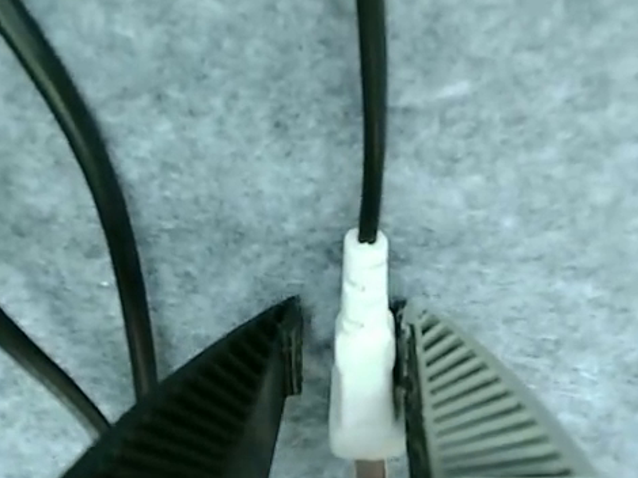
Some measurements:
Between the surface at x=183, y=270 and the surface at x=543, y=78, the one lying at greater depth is the surface at x=183, y=270.
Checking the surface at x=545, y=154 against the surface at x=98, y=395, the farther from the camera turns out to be the surface at x=98, y=395.
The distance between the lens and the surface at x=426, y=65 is five inches.
